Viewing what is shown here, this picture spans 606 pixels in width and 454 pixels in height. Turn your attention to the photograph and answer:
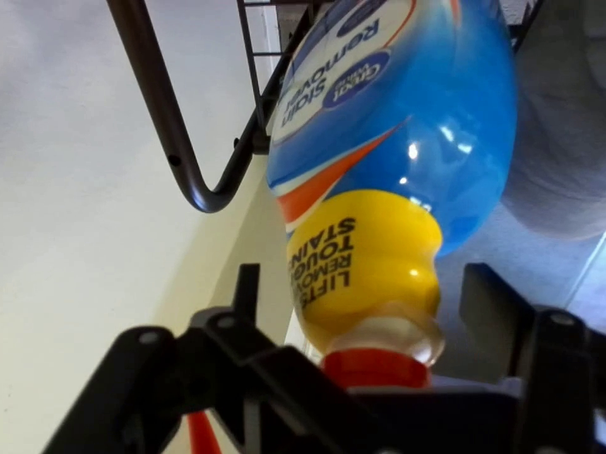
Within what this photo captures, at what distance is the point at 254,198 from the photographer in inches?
53.30

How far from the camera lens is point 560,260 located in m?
2.36

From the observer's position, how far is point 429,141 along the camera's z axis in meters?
0.15

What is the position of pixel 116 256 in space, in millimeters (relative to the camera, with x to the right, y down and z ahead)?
(-300, 47, 729)

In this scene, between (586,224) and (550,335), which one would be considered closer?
(550,335)

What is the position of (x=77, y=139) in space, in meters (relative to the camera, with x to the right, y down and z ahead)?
(-0.305, -0.119, 0.612)

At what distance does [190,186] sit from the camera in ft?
0.81

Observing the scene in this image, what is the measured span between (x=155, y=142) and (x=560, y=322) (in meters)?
0.78

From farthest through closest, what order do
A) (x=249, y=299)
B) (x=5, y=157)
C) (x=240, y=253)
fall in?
(x=240, y=253)
(x=5, y=157)
(x=249, y=299)

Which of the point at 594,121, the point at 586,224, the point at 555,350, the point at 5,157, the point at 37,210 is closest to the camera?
the point at 555,350

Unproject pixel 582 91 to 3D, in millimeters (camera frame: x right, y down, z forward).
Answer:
(113, -55, 195)

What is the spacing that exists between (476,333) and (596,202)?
123 mm

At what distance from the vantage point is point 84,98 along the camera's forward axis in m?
0.62

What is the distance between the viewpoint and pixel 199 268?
1045mm

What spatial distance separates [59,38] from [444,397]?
633 mm

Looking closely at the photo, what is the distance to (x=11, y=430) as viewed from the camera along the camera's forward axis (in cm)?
55.6

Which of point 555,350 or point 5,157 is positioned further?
point 5,157

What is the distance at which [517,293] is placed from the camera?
0.454ft

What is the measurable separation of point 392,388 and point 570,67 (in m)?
0.17

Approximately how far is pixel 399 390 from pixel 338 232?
6.1 cm

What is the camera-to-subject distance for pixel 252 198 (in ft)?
4.41

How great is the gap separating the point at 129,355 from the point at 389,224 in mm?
86
